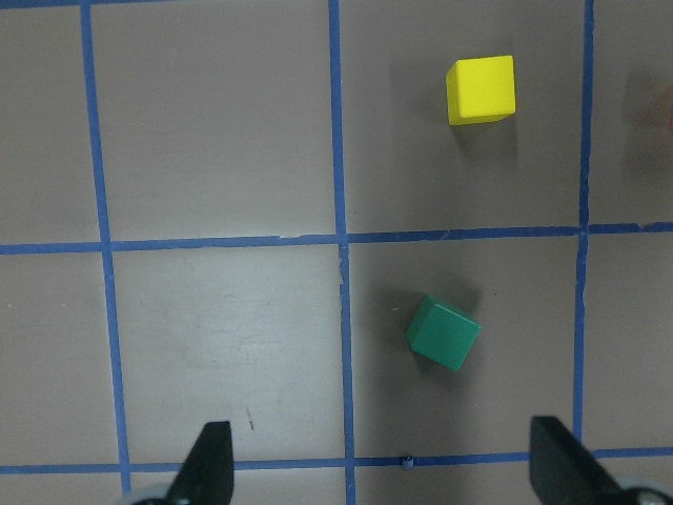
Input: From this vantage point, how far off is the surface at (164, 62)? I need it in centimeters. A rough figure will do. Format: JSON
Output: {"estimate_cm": 47}
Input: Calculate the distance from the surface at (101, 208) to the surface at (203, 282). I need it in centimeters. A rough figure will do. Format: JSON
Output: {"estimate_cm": 12}
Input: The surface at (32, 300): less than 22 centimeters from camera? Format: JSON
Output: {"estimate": false}
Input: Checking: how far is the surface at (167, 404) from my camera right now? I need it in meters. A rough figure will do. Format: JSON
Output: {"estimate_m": 0.51}
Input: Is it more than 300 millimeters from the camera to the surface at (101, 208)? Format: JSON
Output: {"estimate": true}
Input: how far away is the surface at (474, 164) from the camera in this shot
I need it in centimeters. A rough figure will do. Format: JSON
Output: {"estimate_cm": 48}
